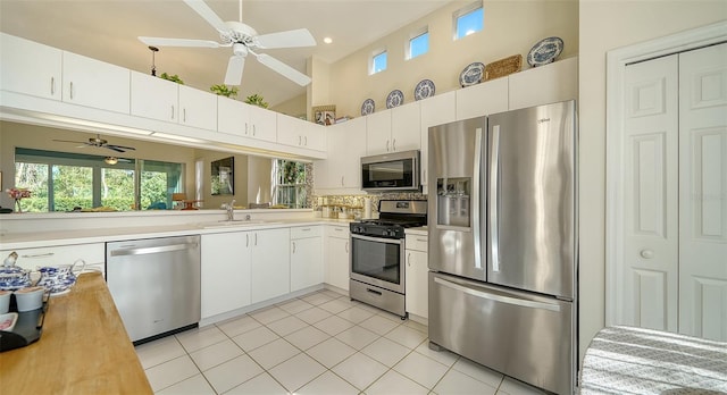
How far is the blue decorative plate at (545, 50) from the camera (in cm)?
250.6
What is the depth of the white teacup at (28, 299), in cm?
86.2
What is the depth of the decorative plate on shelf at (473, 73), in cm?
295.1
